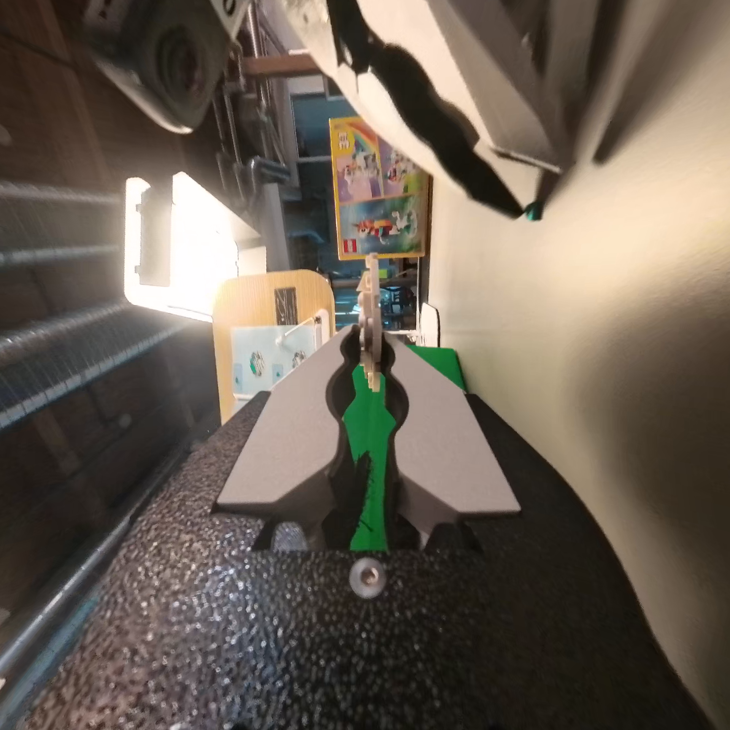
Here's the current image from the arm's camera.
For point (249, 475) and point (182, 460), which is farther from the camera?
point (182, 460)

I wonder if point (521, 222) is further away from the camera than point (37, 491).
nope

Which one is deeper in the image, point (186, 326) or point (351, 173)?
point (186, 326)

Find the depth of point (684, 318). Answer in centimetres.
about 6.8 centimeters

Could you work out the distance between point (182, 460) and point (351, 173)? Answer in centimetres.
about 324.8 centimeters

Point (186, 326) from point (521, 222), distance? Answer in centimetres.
about 336.3 centimeters

